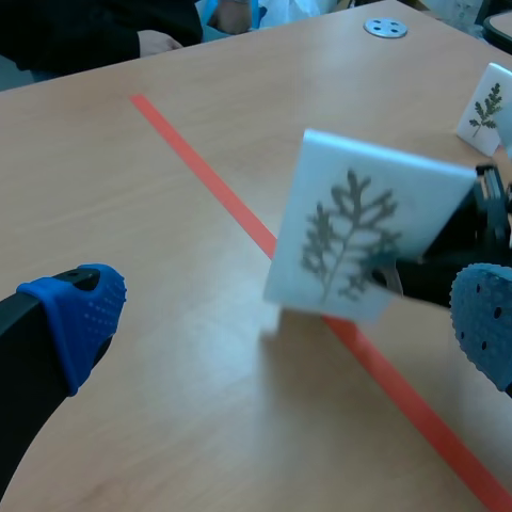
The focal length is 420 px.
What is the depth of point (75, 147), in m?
0.461
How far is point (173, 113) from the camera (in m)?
0.504
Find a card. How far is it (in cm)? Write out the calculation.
Position in the image: (369, 205)
Edges: (285, 213), (424, 249)
Span in the image = sqrt((424 - 285)**2 + (249 - 213)**2) = 144 px
Real span ~ 8.9 cm
Distance = focal length * real span / span in the image = 420 * 8.9 / 144 = 26.0 cm
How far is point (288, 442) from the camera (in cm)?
29.0
